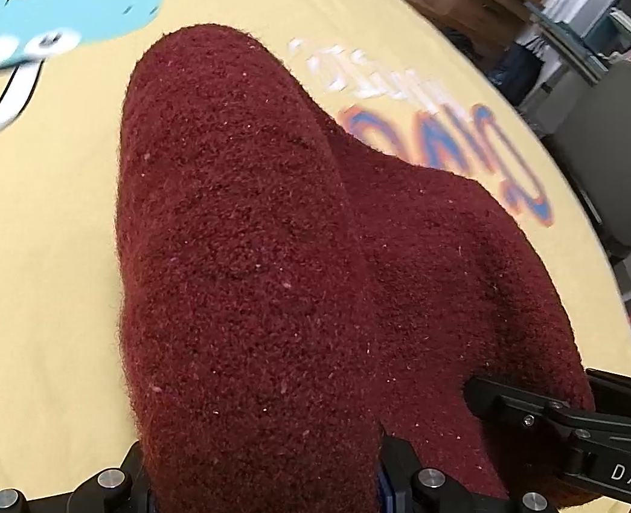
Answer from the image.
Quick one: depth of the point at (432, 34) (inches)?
29.4 in
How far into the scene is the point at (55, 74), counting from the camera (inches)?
10.4 in
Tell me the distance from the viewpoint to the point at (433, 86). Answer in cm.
51.9 cm
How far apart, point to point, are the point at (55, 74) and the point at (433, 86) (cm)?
50.3 cm
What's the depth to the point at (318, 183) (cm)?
9.9 cm
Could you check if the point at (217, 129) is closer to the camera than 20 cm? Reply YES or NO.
YES
